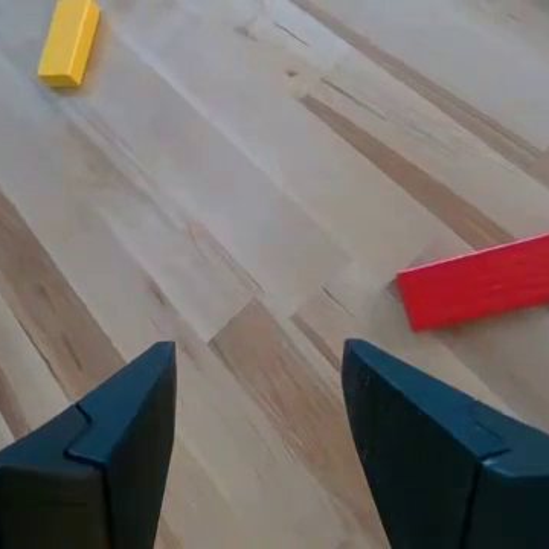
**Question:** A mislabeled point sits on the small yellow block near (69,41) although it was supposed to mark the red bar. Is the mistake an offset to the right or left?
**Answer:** left

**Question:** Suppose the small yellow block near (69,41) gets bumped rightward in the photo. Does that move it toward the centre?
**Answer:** yes

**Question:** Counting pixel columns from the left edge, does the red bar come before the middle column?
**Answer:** no

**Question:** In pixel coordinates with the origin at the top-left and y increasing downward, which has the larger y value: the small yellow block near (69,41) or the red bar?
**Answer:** the red bar

